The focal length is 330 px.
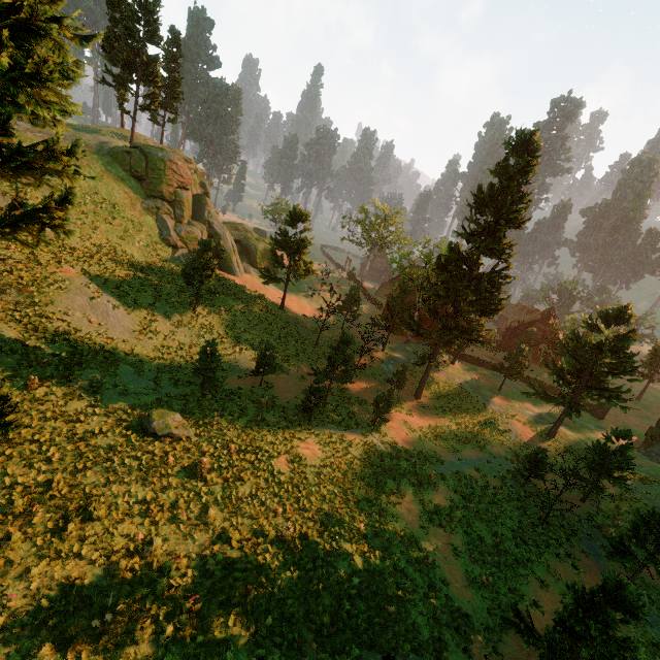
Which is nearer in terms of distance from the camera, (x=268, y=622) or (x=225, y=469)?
(x=268, y=622)

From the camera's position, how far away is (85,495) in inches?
438

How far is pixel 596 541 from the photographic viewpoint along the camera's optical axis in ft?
67.1

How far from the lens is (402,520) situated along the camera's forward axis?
57.9ft

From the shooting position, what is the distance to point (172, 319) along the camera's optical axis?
25469mm

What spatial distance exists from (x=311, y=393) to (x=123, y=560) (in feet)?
45.1

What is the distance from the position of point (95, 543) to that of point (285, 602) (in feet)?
19.7

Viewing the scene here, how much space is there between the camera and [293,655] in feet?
30.3

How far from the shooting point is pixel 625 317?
2677cm

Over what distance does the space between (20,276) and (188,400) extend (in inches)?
467

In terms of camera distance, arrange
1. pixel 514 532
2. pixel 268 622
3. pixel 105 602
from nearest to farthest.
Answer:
pixel 105 602 → pixel 268 622 → pixel 514 532

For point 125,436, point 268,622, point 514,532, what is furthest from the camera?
point 514,532

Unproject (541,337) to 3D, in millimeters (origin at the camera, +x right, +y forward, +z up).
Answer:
(33635, 52375, -1228)

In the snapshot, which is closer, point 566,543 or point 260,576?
point 260,576

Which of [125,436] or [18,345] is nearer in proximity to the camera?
[125,436]

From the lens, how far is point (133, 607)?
8.45 metres

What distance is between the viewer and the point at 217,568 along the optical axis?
33.5 ft

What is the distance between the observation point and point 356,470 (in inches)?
766

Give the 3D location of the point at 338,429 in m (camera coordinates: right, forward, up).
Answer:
(0.63, 23.67, -7.14)

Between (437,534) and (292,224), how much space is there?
29.4 metres

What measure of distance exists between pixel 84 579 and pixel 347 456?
1392 centimetres

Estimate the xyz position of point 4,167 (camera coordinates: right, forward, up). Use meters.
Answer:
(-11.54, 11.70, 5.76)

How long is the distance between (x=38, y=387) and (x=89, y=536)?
811 centimetres
